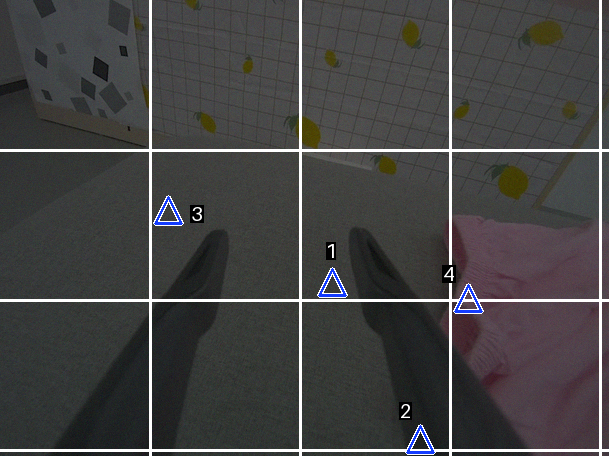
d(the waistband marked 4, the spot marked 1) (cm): 9.5
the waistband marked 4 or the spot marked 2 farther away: waistband marked 4
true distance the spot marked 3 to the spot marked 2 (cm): 29.2
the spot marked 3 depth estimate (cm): 29.8
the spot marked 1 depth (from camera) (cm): 25.1
